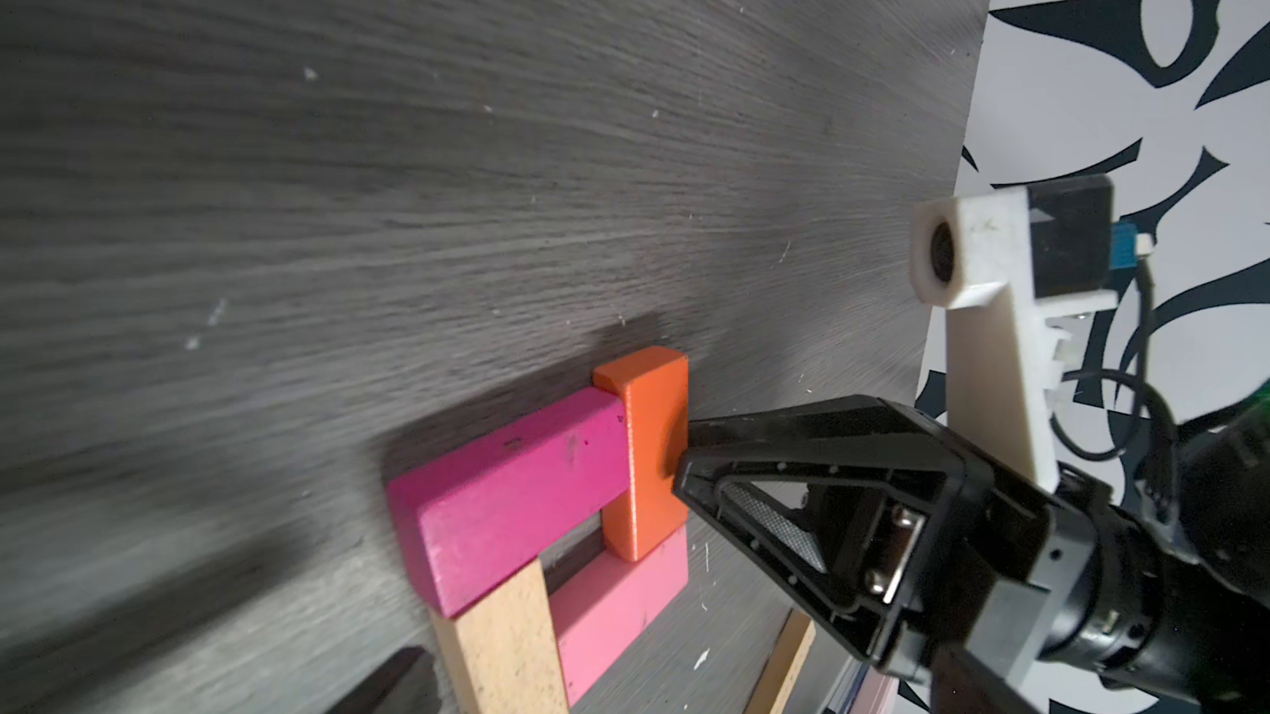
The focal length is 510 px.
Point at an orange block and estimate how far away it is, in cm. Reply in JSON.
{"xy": [649, 456], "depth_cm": 16.0}
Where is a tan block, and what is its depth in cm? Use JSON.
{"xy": [509, 693], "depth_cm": 13.6}
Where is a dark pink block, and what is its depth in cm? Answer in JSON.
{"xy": [509, 494], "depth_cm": 12.0}
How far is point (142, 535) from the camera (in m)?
0.081
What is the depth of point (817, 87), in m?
0.224
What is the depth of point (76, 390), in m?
0.072
